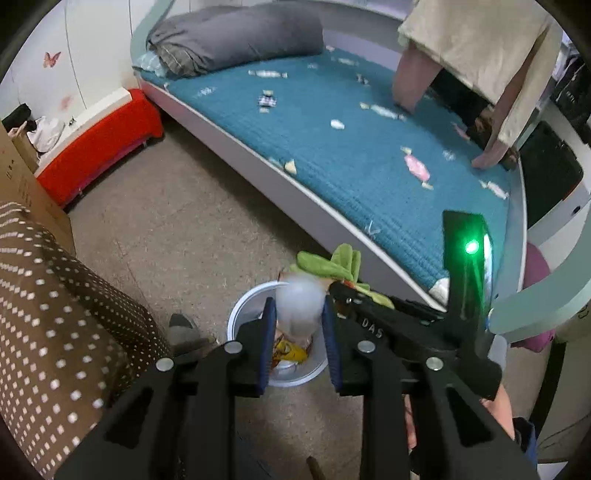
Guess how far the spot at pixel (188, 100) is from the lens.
0.639 m
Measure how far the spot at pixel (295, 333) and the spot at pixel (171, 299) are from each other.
0.786 m
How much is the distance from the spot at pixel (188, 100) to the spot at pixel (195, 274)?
0.663 m
